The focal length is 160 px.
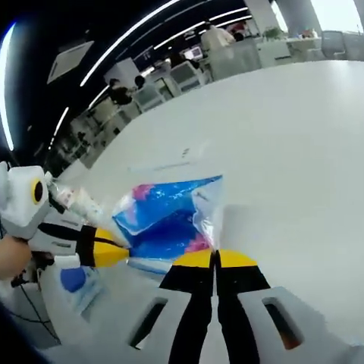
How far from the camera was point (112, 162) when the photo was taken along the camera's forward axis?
58.9 centimetres

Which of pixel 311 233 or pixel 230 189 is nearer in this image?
pixel 311 233

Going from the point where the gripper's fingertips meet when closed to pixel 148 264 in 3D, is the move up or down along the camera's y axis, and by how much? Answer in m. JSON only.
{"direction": "down", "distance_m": 0.040}

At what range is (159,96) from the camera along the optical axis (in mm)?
2606

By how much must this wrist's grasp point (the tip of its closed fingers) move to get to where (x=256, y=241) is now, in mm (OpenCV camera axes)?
(39, 10, 17)

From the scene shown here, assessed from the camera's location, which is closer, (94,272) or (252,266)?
(252,266)

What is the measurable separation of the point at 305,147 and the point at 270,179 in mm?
76

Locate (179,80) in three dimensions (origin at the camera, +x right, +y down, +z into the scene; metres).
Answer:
(-0.106, -1.590, 2.192)

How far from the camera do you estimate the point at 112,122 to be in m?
4.249

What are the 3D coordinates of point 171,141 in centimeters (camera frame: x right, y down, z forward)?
(-2.8, -10.4, 40.7)

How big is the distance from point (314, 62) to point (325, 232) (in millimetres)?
748

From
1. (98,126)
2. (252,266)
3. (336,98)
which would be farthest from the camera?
(98,126)

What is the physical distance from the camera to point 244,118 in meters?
0.304

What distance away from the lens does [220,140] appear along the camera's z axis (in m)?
0.295

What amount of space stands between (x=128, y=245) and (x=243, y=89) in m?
0.515

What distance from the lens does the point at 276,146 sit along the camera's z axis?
0.207 m

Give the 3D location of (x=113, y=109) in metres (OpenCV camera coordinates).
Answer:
(-2.299, -2.280, 4.532)

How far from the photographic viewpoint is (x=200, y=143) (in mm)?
322

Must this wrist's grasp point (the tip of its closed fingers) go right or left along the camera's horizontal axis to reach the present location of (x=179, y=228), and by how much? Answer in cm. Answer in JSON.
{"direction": "left", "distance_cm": 3.8}

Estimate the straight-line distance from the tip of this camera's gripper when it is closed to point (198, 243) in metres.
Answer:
0.025

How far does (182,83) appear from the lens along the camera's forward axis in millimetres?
2217

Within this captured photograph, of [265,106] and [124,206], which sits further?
[265,106]

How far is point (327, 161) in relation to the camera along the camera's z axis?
14.1 centimetres

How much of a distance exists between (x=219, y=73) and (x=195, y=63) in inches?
54.14

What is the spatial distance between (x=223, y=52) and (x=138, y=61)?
2.626 metres

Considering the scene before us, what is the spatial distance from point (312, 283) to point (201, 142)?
0.307 m

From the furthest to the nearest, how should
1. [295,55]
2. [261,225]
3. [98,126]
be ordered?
[98,126], [295,55], [261,225]
